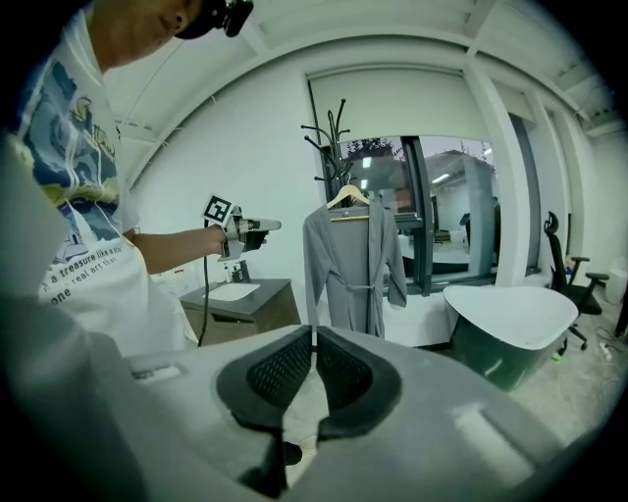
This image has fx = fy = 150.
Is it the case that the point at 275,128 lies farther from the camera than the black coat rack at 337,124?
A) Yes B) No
A
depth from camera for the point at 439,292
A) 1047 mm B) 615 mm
A
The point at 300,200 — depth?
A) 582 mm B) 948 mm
B
